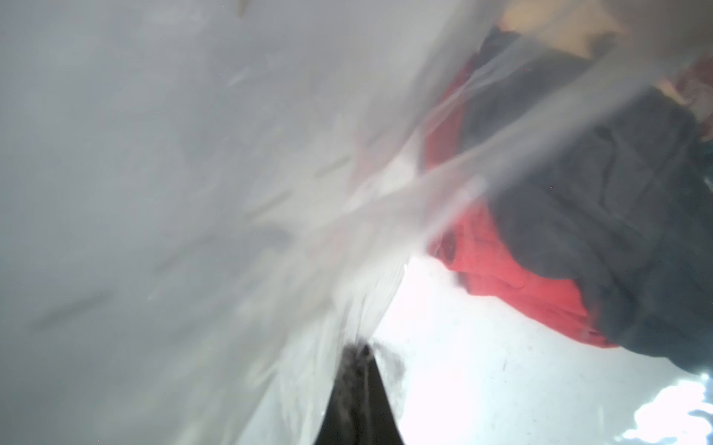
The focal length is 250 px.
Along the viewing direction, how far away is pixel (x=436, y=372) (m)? Roughly 0.197 m from the viewpoint.
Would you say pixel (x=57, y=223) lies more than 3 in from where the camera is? Yep
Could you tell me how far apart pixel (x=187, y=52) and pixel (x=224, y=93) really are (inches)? Looks like 1.9 in.
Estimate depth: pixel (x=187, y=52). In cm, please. Around 21.8 cm.
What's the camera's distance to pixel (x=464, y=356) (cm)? The depth is 20.6 cm.
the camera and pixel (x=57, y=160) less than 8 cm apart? Nope
